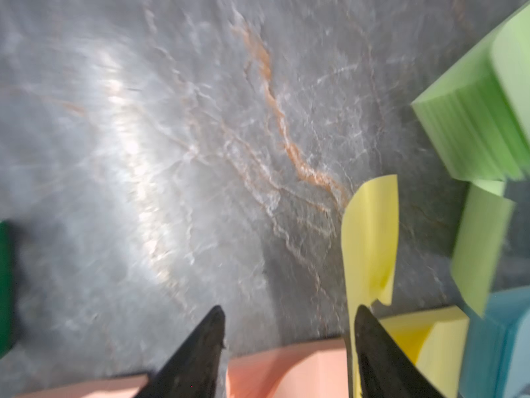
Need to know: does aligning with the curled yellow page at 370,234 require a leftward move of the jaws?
No
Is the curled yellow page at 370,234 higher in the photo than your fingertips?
Yes
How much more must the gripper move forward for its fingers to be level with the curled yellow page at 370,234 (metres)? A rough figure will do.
0.05
